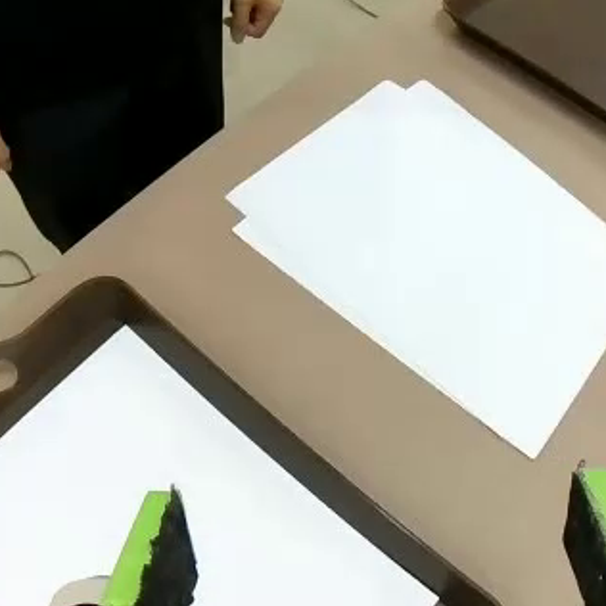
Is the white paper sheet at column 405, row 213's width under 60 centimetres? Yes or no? Yes
